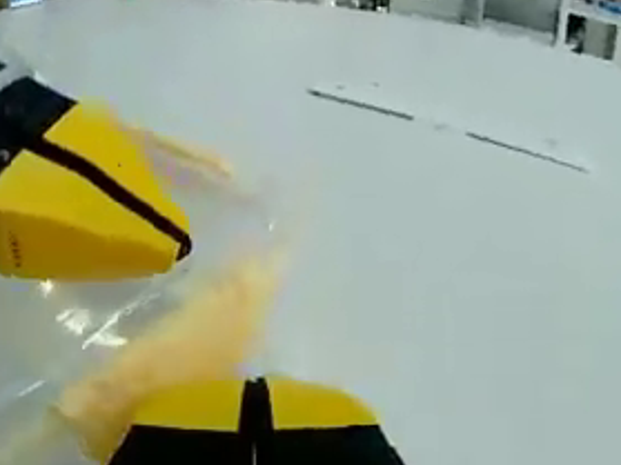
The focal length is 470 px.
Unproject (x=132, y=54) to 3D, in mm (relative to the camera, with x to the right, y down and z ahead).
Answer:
(-269, -270, 640)

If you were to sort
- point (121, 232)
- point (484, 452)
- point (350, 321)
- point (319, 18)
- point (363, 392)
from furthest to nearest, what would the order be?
point (319, 18) > point (350, 321) > point (363, 392) > point (484, 452) > point (121, 232)

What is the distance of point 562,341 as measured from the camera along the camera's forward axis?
0.684 feet

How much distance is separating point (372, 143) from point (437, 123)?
8.6cm

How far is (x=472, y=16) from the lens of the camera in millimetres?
2048

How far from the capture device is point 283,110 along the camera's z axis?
45.0cm

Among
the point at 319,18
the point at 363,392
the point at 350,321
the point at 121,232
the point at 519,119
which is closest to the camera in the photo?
the point at 121,232

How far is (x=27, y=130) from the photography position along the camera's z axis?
0.103 meters

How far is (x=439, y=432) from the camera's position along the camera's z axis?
0.562ft

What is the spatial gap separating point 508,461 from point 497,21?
7.466 ft

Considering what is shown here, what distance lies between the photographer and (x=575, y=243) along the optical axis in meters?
0.276

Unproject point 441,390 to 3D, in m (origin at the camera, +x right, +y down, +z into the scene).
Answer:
(0.057, 0.068, 0.189)

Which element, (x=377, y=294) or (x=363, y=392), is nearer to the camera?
(x=363, y=392)

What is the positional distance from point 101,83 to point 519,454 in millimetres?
569

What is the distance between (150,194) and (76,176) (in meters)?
0.020

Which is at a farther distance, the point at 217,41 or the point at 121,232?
the point at 217,41

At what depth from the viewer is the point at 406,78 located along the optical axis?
554 millimetres

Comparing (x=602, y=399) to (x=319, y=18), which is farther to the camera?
(x=319, y=18)

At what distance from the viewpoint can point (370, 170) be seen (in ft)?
1.145

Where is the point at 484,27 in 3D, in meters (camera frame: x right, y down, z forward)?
(0.863, -0.948, 1.990)

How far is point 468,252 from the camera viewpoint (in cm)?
26.8

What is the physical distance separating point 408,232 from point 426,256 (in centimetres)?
2.6

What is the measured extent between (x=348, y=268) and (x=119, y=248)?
0.538 feet
